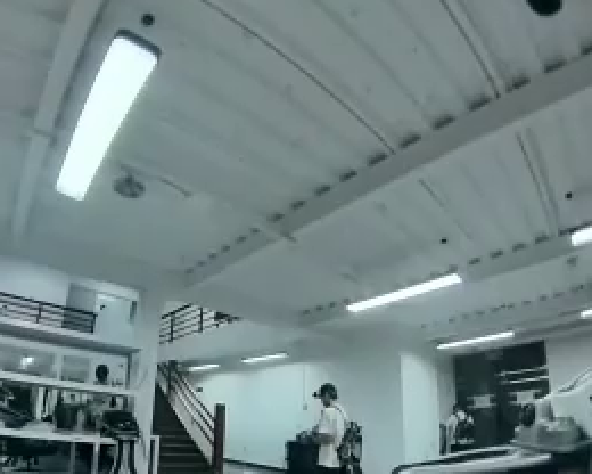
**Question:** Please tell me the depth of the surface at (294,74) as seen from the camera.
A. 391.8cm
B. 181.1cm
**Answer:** B

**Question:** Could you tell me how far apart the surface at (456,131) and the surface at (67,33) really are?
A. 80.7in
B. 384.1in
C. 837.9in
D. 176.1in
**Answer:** A

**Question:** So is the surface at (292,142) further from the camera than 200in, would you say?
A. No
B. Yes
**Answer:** A

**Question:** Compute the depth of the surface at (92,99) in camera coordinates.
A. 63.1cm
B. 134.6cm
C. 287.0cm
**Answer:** B

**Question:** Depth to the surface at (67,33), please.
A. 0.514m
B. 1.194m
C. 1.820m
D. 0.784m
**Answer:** B

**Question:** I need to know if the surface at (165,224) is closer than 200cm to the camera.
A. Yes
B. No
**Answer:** B

